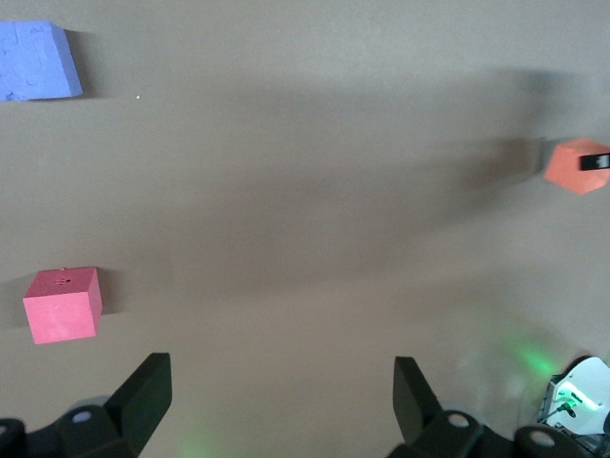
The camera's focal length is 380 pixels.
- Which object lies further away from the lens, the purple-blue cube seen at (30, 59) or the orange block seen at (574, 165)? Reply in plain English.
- Measured from the camera, the farther of the purple-blue cube seen at (30, 59) and the orange block seen at (574, 165) is the orange block.
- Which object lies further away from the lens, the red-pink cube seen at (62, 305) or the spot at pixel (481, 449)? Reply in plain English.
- Measured from the camera, the farther of the red-pink cube seen at (62, 305) and the spot at pixel (481, 449) is the red-pink cube seen at (62, 305).
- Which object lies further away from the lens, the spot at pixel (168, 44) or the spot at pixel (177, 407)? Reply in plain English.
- Measured from the camera, the farther of the spot at pixel (168, 44) and the spot at pixel (177, 407) is the spot at pixel (177, 407).
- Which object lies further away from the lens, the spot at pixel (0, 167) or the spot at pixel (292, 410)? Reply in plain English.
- Measured from the camera, the farther of the spot at pixel (0, 167) and the spot at pixel (292, 410) is the spot at pixel (292, 410).
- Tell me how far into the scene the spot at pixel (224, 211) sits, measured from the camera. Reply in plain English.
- The image puts the spot at pixel (224, 211) at a depth of 48.6 centimetres.
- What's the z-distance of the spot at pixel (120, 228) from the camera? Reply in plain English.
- The estimated depth of the spot at pixel (120, 228) from the camera is 45.0 centimetres.
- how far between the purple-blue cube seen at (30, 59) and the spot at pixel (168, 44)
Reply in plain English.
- The actual distance between the purple-blue cube seen at (30, 59) and the spot at pixel (168, 44) is close to 12.9 centimetres.
